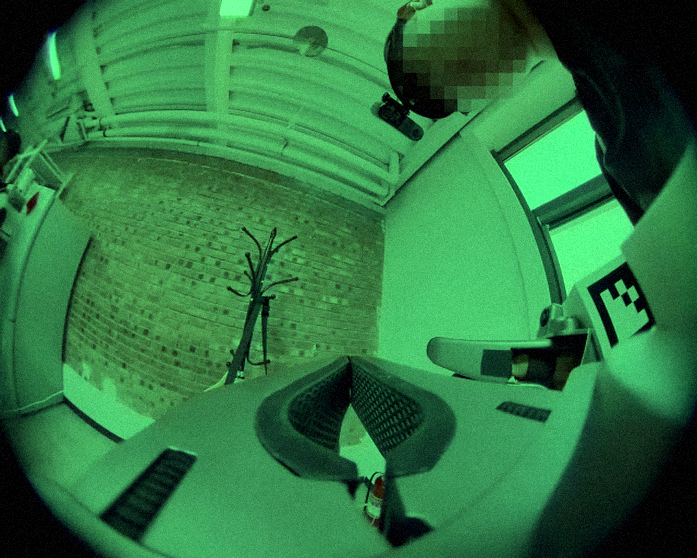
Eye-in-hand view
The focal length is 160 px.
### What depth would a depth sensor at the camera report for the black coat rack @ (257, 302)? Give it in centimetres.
70.2 centimeters.

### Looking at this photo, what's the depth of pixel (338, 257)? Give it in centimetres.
133.4 centimeters.

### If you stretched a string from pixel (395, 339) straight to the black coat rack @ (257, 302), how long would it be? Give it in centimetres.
95.8 centimeters.

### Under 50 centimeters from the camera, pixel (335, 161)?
No.

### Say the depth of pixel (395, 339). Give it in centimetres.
114.9 centimeters.

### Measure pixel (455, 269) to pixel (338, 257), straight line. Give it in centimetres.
86.4 centimeters.

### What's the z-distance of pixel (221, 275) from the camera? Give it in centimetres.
92.6 centimeters.

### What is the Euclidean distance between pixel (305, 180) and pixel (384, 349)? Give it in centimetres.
165.3 centimeters.

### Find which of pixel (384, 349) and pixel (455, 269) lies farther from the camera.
Pixel (384, 349).

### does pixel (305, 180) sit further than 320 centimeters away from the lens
No.

